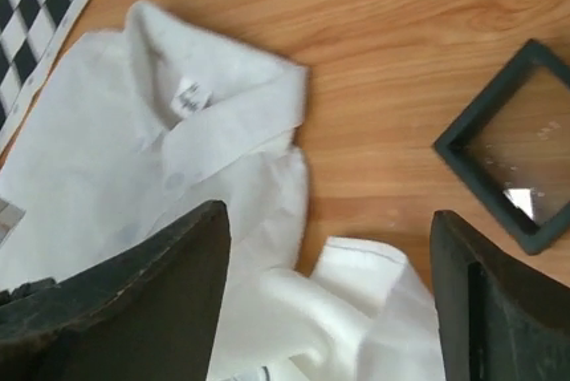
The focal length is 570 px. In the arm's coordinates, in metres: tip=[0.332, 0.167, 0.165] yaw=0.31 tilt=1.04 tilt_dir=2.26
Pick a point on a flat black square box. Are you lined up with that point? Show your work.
Flat black square box: pixel (544, 146)
Going straight down, the gripper lands at: (496, 197)
Error right in the image ≈ 0.017 m
Error up in the image ≈ 0.023 m
Image right, in the arm's axes = (cos(yaw), sin(yaw)) = (cos(0.31), sin(0.31)) = (0.952, 0.305)
Image up, in the arm's axes = (-sin(yaw), cos(yaw)) = (-0.305, 0.952)
Move = error right × image right + error up × image up = 0.017 × (0.952, 0.305) + 0.023 × (-0.305, 0.952) = (0.009, 0.027) m
Target = tip + move = (0.332, 0.167) + (0.009, 0.027) = (0.341, 0.194) m
Distance to move = √(0.009² + 0.027²) = 0.028 m
Lined up (within 0.02 m)? 0.028 ≥ 0.02, so no
